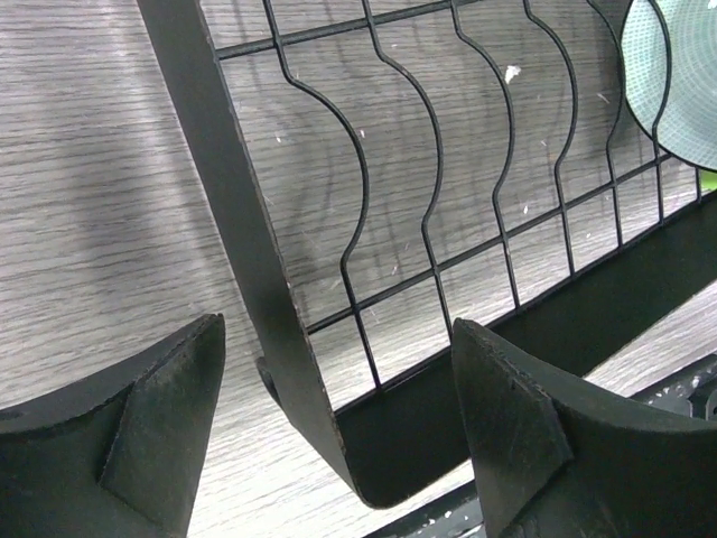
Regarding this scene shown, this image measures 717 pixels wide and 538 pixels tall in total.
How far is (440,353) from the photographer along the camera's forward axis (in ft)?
0.729

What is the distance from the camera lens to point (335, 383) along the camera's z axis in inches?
7.80

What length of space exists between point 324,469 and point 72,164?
148 mm

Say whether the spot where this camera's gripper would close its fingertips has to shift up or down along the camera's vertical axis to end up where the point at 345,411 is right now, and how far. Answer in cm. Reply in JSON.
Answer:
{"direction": "down", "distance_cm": 4.0}

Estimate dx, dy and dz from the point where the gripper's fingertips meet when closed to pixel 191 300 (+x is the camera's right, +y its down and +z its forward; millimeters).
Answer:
(-51, -8, 17)

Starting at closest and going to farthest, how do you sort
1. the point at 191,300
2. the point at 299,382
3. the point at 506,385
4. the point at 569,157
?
the point at 506,385 < the point at 299,382 < the point at 191,300 < the point at 569,157

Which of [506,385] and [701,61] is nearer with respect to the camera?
[506,385]

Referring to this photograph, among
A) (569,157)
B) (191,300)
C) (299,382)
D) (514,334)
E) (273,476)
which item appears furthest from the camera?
(569,157)

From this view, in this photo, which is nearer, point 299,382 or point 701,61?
point 299,382

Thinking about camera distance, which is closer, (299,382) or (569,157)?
(299,382)

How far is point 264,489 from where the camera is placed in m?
0.189

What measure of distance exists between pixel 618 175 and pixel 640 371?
0.123m

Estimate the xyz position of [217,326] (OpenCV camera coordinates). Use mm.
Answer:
(-41, 17, 140)

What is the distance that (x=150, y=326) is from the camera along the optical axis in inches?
6.31

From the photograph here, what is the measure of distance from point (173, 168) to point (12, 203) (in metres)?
0.047

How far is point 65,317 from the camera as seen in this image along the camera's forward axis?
0.484 ft

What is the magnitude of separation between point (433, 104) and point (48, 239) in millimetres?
150

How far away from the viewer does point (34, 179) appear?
0.457ft

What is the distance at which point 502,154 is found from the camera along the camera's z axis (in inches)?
8.84

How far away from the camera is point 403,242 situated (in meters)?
0.205

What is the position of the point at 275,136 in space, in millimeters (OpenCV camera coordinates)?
(-30, -47, 172)

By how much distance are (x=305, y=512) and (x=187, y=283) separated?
109 millimetres

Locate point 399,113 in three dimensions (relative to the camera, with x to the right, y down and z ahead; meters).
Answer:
(0.016, -0.062, 0.195)

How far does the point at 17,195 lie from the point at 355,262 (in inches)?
4.55

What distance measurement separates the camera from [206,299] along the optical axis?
168mm

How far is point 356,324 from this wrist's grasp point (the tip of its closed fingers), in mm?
50

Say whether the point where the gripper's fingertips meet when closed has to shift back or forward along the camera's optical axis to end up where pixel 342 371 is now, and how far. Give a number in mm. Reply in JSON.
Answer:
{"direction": "forward", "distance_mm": 49}
